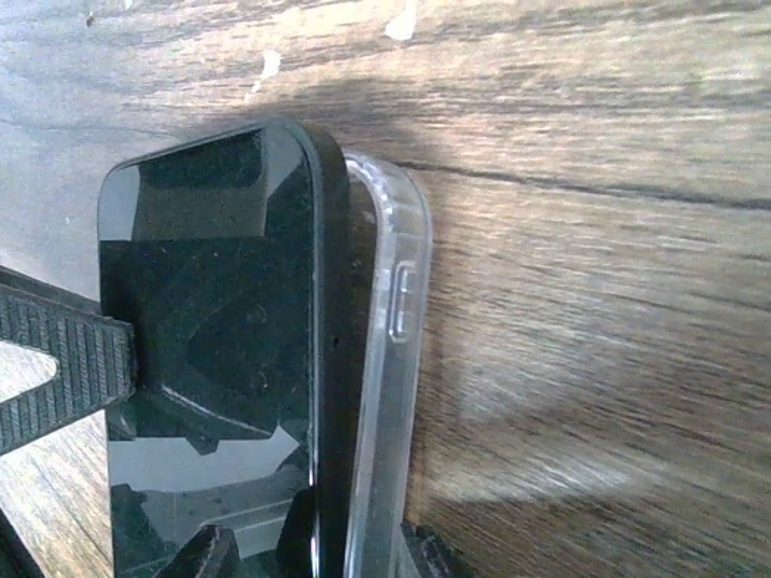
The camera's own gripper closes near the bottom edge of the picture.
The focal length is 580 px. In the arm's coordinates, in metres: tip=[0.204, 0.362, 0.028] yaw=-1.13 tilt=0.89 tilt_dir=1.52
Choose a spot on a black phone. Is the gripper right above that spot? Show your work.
Black phone: at (226, 258)
Going straight down, the gripper lands at: (316, 561)
Offset right in the image ≈ -0.020 m
Offset up in the image ≈ 0.051 m
Image right, in the arm's axes = (cos(yaw), sin(yaw)) = (cos(-1.13), sin(-1.13)) = (0.427, -0.904)
Image up, in the arm's axes = (-sin(yaw), cos(yaw)) = (0.904, 0.427)
Move = offset right * image right + offset up * image up = -0.020 * (0.427, -0.904) + 0.051 * (0.904, 0.427) = (0.038, 0.040) m
Target = tip + move = (0.204, 0.362) + (0.038, 0.040) = (0.242, 0.402) m
Length of the move = sqrt(0.038^2 + 0.040^2) = 0.055 m
Lined up (within 0.02 m)? 0.055 >= 0.02, so no
